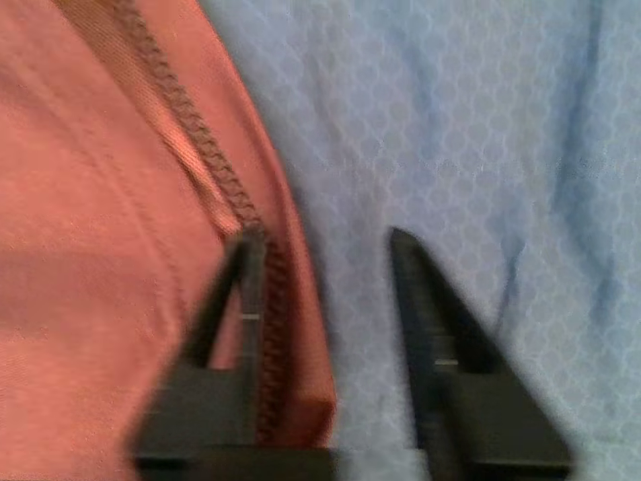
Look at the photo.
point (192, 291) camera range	11 cm
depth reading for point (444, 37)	12 cm
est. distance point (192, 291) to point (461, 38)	10 cm
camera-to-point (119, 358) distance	11 cm
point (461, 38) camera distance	12 cm
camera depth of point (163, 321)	11 cm
